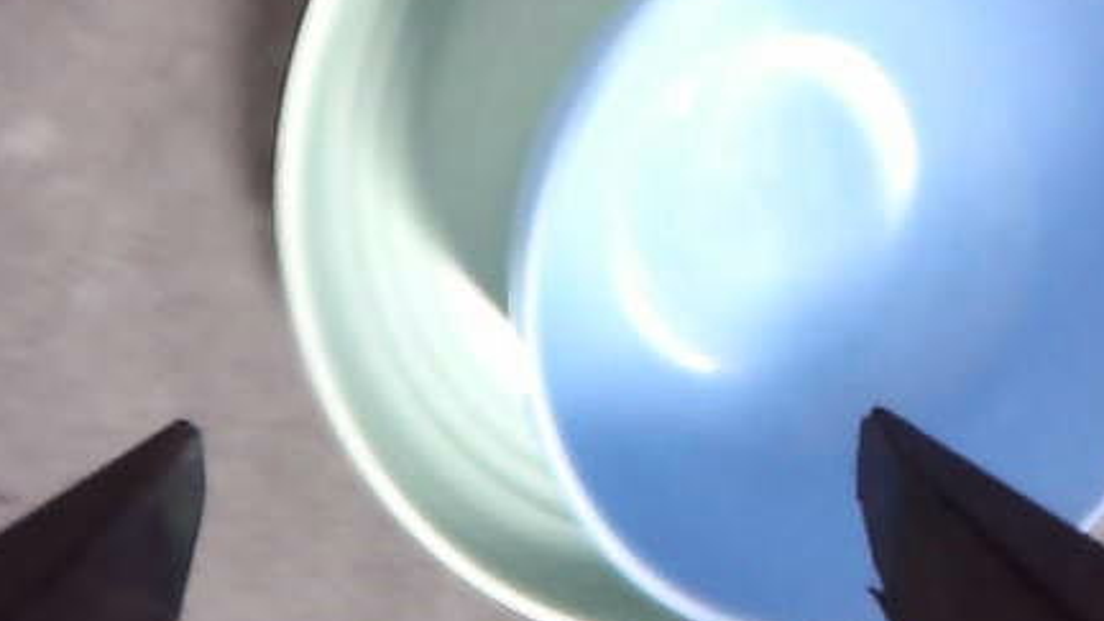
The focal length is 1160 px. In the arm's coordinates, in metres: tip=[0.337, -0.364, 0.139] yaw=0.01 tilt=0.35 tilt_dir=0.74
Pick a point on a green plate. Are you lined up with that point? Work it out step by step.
Green plate: pixel (440, 67)
Spot straight below the gripper: (400, 259)
Error right in the image ~ 0.009 m
Error up in the image ~ 0.036 m
Image right, in the arm's axes = (cos(yaw), sin(yaw)) = (cos(0.01), sin(0.01)) = (1.000, 0.010)
Image up, in the arm's axes = (-sin(yaw), cos(yaw)) = (-0.010, 1.000)
Move = error right * image right + error up * image up = 0.009 * (1.000, 0.010) + 0.036 * (-0.010, 1.000) = (0.009, 0.036) m
Target = tip + move = (0.337, -0.364) + (0.009, 0.036) = (0.346, -0.328) m
Length of the move = sqrt(0.009**2 + 0.036**2) = 0.037 m
Lined up (within 0.02 m)? 0.037 >= 0.02, so no
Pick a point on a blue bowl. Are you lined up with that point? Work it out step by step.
Blue bowl: pixel (900, 246)
Spot straight below the gripper: (400, 259)
Error right in the image ~ 0.112 m
Error up in the image ~ -0.005 m
Image right, in the arm's axes = (cos(yaw), sin(yaw)) = (cos(0.01), sin(0.01)) = (1.000, 0.010)
Image up, in the arm's axes = (-sin(yaw), cos(yaw)) = (-0.010, 1.000)
Move = error right * image right + error up * image up = 0.112 * (1.000, 0.010) + (-0.005) * (-0.010, 1.000) = (0.112, -0.004) m
Target = tip + move = (0.337, -0.364) + (0.112, -0.004) = (0.449, -0.368) m
Length of the move = sqrt(0.112**2 + (-0.004)**2) = 0.112 m
Lined up (within 0.02 m)? 0.112 >= 0.02, so no
